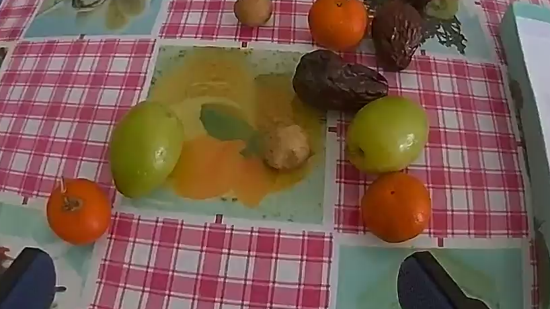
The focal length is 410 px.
If I stand where the camera is, which way do I move my hand to go from the green fruit at (x=146, y=138) to the small brown fruit at (x=288, y=150), left or right? Right.
After an up-down flip of the picture, where would the small brown fruit at (x=288, y=150) sit relative to the green fruit at (x=146, y=138): left or right? Right.
